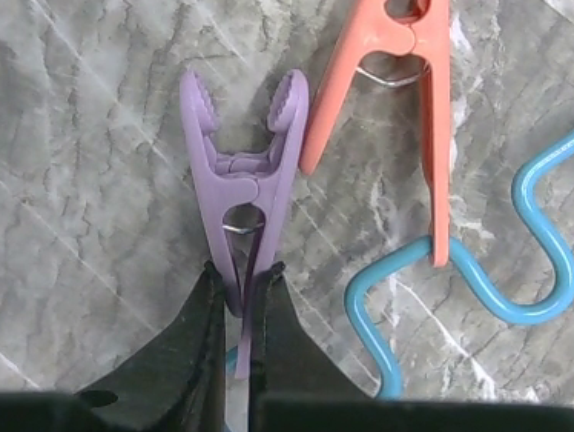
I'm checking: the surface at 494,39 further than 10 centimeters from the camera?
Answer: yep
